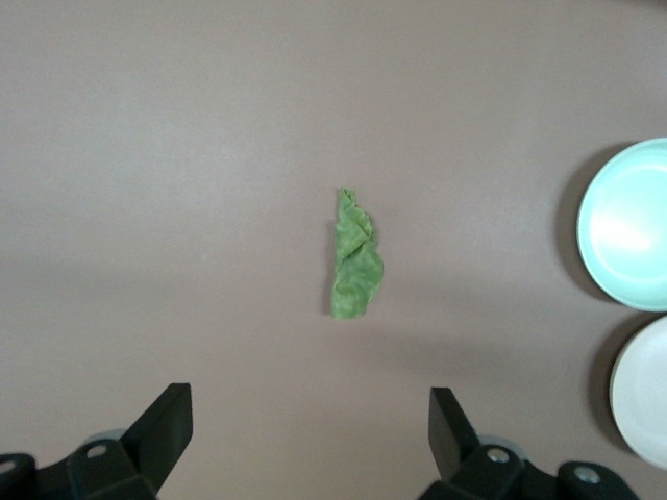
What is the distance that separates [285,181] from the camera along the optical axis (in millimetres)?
476

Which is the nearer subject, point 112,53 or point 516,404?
point 112,53

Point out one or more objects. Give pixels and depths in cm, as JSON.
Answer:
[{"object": "lettuce", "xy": [354, 258], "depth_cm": 47.3}]

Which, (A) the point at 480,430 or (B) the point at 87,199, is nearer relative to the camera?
(B) the point at 87,199

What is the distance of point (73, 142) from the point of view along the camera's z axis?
46.5 cm

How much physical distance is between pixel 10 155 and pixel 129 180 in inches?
5.43

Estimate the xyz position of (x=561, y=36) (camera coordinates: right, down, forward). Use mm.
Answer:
(263, -255, 469)

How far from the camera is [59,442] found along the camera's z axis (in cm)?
49.7

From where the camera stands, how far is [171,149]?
0.47 meters

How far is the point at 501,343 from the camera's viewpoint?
0.50 meters

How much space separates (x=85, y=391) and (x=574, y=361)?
0.61m

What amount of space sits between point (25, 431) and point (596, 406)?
0.71 metres

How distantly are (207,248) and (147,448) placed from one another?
1.254ft

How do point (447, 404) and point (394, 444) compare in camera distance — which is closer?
point (447, 404)

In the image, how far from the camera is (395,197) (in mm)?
481

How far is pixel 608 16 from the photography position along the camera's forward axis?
469mm

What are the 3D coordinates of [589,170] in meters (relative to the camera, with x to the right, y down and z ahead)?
(0.305, -0.102, 0.483)

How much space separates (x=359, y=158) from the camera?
1.561 feet
